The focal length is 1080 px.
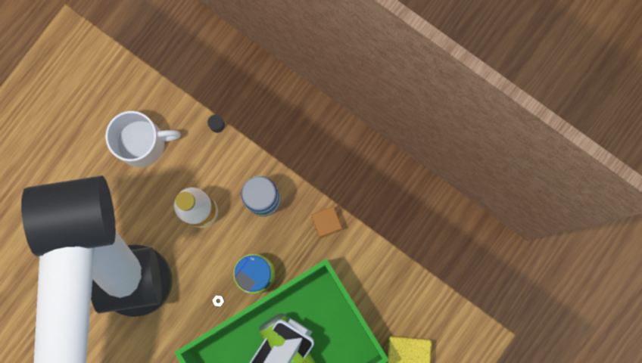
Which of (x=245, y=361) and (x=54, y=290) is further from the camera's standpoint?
(x=245, y=361)

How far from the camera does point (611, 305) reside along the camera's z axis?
105.63 inches

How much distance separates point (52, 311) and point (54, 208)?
0.155 metres

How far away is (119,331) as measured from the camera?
6.337 feet

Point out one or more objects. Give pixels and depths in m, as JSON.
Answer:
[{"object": "jar", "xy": [253, 274], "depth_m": 1.839}, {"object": "cube", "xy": [326, 221], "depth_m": 1.906}]

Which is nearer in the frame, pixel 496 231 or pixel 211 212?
pixel 211 212

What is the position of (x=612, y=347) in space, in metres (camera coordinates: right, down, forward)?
(0.721, 0.412, 2.673)

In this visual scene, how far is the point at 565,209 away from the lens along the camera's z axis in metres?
2.062

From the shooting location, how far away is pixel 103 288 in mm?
1738

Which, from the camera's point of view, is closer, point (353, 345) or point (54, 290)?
point (54, 290)

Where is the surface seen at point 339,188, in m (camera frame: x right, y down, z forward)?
(0.047, 0.018, 2.715)

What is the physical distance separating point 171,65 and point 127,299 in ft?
3.557

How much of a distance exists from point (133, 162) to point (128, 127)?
0.108 m

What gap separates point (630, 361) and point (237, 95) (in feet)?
3.884

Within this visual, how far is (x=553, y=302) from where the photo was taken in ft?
8.807

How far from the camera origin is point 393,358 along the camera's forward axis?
6.190ft

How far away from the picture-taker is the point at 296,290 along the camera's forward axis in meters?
1.934

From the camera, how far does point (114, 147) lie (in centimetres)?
192.2
